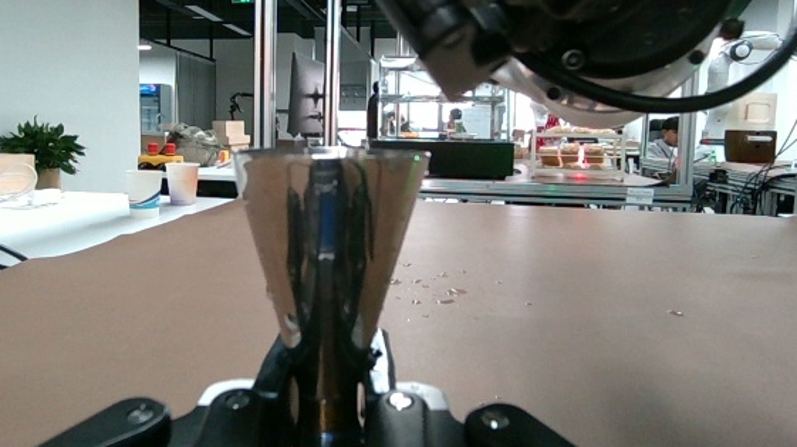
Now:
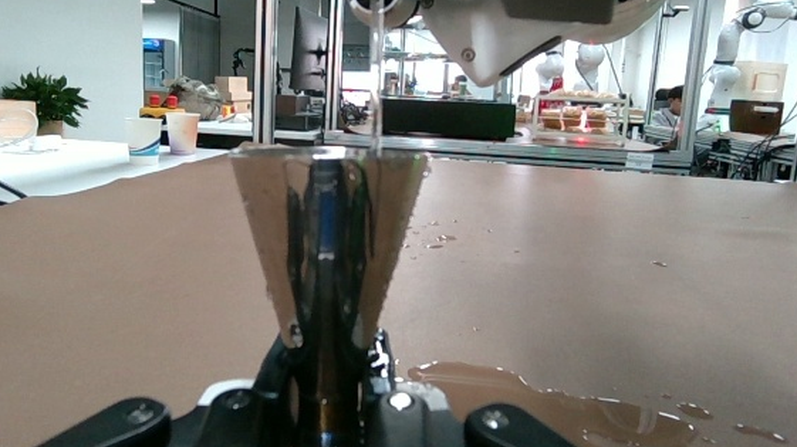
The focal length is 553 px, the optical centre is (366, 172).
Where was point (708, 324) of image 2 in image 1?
[735, 382]
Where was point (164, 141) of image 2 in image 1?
[164, 191]
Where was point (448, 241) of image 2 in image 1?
[457, 295]
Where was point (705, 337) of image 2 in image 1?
[734, 397]
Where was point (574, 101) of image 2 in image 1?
[571, 137]
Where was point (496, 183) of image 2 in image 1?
[499, 226]
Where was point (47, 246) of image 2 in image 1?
[50, 314]
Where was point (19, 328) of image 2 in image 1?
[22, 413]
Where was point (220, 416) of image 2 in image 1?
on the gripper
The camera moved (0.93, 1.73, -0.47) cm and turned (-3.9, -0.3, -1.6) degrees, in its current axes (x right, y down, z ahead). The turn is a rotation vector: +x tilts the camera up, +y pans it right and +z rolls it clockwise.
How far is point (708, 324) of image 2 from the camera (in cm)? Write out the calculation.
Same point in image 1: (735, 382)
Lens distortion: small
Without the rotation = (735, 382) rotated by (3.9, 0.3, 1.6) degrees = (725, 351)
Parallax in y = 351 - 324 = 27 px
Pixels from centre = 351 - 172 = 179 px
Depth = (focal length * move down - pixels from centre * move ahead) / parallax = (553 * 1.73 - 179 * (-0.47)) / 27 = (956.69 - (-84.13)) / 27 = 1040.82 / 27 = 38.5 cm
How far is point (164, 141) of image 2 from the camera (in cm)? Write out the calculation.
Same point in image 1: (164, 191)
Lens distortion: small
Without the rotation = (164, 191) rotated by (3.9, 0.3, 1.6) degrees = (167, 148)
Parallax in y = 148 - 141 = 7 px, too small to triangulate
Depth: about 117.0 cm
